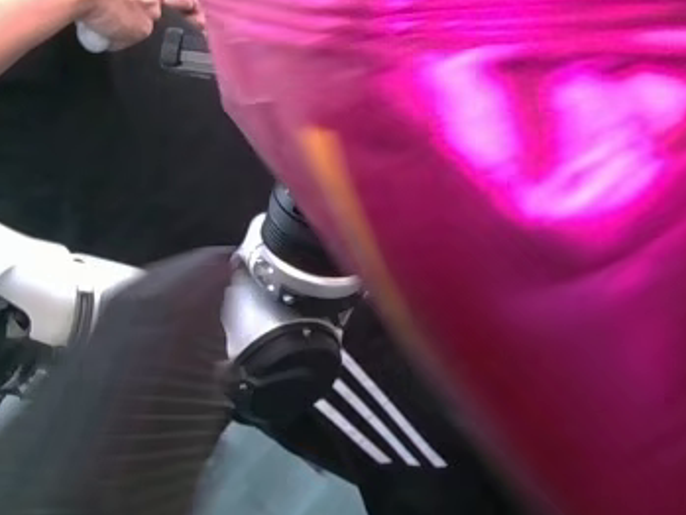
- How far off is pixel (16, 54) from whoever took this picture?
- 26.2 inches or so.
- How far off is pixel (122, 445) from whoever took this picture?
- 2.8 inches or so.
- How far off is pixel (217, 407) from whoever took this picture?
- 3.4 inches or so.
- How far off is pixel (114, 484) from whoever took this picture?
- 2.7 inches or so.
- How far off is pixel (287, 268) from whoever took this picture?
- 15.4 inches or so.
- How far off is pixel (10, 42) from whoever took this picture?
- 25.6 inches or so.
